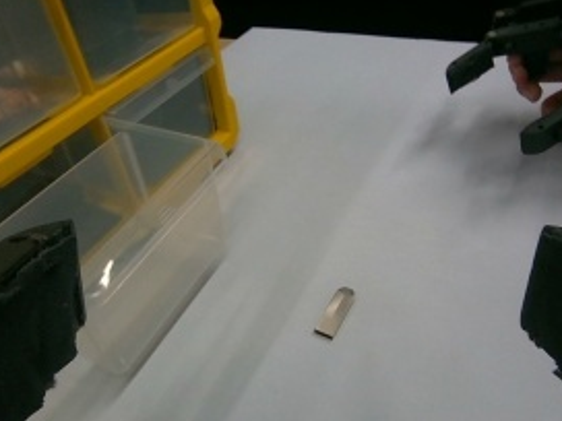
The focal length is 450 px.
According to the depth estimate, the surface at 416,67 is 21 in from the camera.
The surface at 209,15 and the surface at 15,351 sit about 13 in from each other.
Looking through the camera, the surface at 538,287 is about 3 in away.
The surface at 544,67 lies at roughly 15 in from the camera.
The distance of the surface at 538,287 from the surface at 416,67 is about 19 in.
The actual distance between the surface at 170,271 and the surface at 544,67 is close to 13 in.
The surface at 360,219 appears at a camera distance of 14 in.
